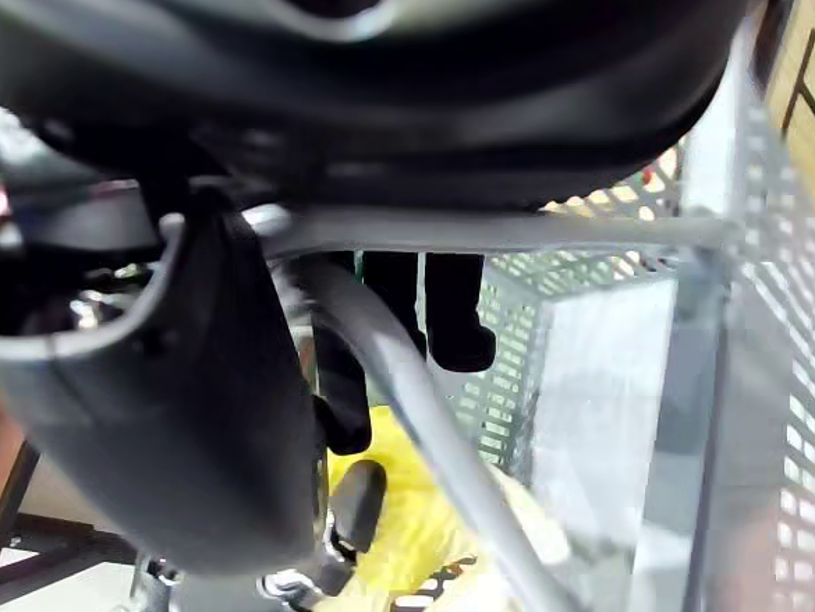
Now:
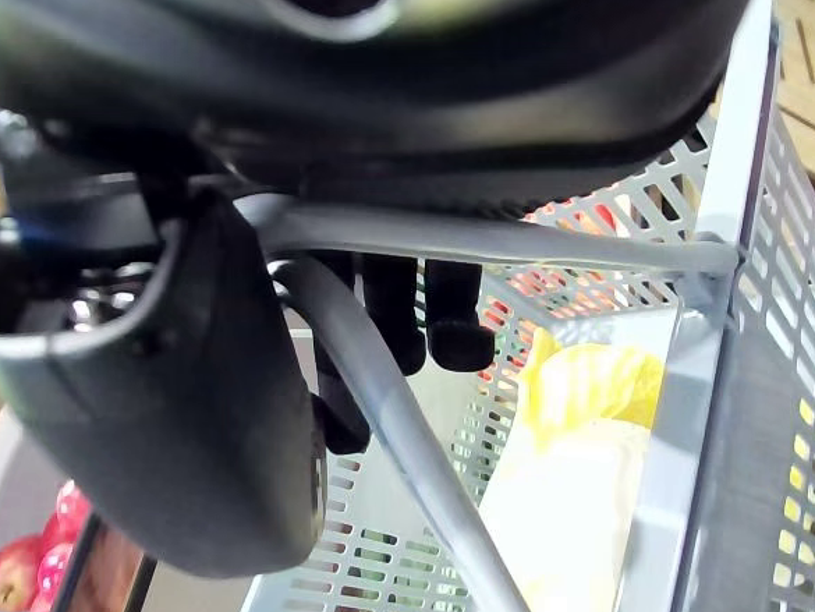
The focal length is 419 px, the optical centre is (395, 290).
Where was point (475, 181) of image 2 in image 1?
on the gripper
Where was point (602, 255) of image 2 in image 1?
moved
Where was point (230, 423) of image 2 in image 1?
on the gripper
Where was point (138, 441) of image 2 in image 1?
on the gripper
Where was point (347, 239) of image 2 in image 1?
moved
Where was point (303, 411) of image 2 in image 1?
on the gripper
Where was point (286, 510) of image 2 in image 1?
on the gripper
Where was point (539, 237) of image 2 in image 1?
moved
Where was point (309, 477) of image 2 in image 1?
on the gripper
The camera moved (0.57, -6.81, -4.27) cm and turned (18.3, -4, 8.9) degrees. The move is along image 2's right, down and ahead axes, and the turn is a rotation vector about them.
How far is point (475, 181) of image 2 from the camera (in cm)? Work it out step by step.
Match in image 1: it moves with the camera, so can't triangulate
Depth by eye ≈ 6.1 cm
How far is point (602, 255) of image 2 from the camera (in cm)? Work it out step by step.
Match in image 1: it moved, so can't triangulate
Depth by eye ≈ 10.4 cm
